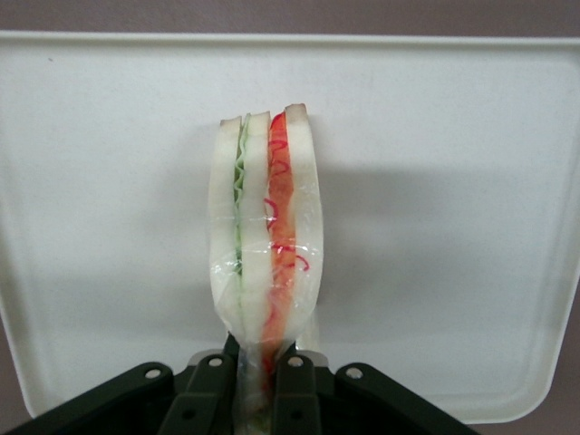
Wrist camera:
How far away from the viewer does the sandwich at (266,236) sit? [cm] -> Close to 14 centimetres.
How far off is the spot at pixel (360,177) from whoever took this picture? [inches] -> About 9 inches.
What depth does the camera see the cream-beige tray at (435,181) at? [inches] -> Approximately 9 inches.
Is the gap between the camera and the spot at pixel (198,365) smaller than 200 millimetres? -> Yes
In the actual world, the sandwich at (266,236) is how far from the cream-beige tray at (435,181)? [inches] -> Looks like 5 inches.
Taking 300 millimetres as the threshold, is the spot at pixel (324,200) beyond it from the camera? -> No
